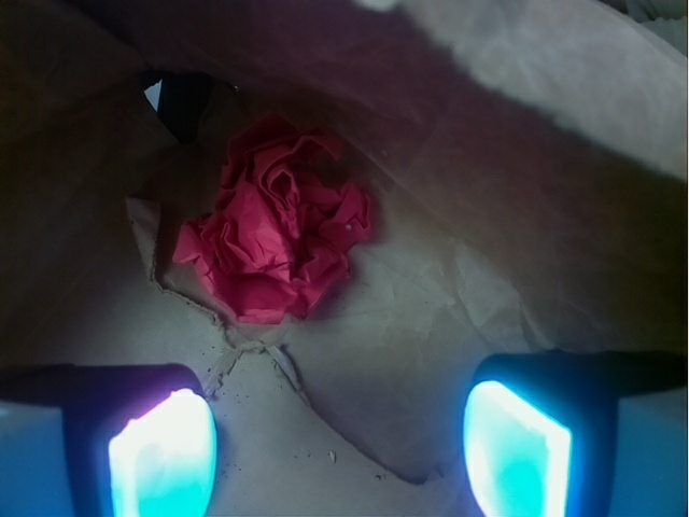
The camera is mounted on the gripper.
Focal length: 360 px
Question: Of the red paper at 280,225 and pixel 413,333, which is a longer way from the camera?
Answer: pixel 413,333

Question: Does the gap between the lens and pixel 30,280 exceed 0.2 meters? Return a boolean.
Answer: false

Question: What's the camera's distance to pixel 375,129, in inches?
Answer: 4.1 inches

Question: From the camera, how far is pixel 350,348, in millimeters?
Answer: 132 millimeters

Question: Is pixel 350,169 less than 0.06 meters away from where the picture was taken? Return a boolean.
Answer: false

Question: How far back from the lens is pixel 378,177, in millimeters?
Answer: 126 millimeters

